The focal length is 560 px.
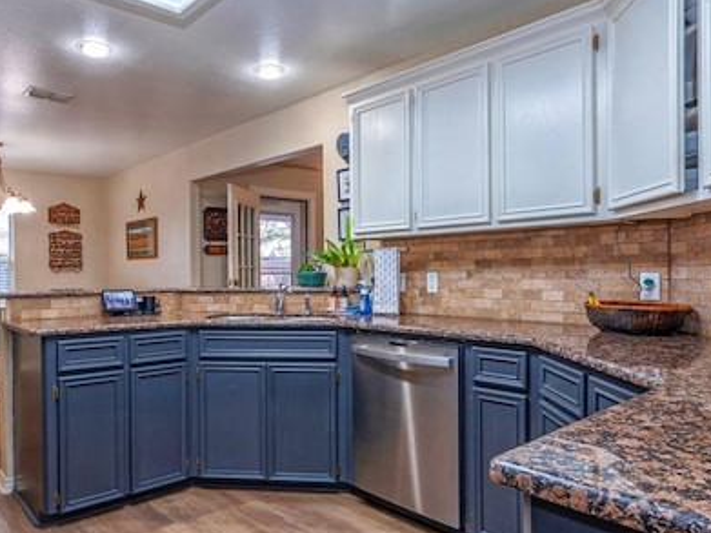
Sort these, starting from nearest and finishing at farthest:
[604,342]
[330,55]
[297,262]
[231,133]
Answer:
[604,342] → [330,55] → [231,133] → [297,262]

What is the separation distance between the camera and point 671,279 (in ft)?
8.08

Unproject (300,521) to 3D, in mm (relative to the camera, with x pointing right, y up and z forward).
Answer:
(-257, -1156, 2543)

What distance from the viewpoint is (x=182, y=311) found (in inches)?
129

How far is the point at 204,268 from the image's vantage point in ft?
17.4

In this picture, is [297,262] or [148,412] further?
[297,262]

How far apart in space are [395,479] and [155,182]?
4.34 m

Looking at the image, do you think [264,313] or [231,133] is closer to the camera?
[264,313]

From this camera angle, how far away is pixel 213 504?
267 centimetres

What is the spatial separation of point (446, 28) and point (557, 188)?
106 cm

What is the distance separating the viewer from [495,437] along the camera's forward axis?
7.49 ft

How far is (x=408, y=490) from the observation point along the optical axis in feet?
8.39

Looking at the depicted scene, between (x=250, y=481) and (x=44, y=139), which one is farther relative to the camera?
(x=44, y=139)

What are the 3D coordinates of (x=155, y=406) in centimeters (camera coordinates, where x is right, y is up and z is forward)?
(-99, -69, 268)

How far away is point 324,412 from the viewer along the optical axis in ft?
9.32

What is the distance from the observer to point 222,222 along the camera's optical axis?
17.8 feet

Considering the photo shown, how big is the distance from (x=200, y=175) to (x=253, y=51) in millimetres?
2259

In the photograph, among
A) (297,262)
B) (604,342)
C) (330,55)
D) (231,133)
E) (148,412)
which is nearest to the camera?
(604,342)

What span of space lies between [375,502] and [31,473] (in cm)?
163

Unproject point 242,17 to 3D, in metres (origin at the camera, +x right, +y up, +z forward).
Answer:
(-0.55, 1.19, 2.64)

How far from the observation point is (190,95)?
376 cm

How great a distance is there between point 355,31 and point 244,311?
169cm

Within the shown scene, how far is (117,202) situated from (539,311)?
5.36 meters
